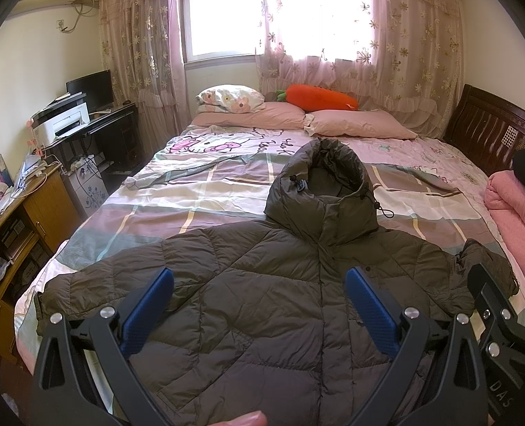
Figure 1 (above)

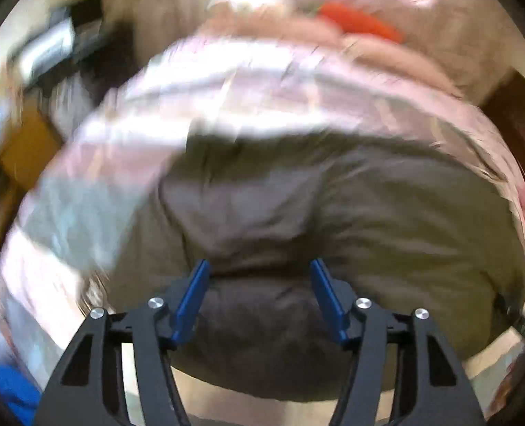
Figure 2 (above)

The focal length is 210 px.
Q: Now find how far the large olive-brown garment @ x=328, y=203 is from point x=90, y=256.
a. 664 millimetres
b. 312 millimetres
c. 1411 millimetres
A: b
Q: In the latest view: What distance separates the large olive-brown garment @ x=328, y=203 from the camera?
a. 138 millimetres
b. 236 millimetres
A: a
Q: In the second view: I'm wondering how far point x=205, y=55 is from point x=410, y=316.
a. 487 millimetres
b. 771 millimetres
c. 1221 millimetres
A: b
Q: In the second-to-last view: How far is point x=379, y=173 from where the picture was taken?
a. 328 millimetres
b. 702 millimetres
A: b
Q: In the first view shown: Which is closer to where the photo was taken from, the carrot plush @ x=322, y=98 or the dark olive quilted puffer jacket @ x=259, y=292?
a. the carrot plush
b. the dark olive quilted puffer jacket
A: b
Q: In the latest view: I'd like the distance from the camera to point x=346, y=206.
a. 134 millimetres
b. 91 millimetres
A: a
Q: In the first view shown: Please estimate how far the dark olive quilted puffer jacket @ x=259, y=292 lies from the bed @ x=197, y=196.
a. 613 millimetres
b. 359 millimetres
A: b
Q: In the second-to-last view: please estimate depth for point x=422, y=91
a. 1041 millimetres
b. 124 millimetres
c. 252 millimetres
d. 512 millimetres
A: a
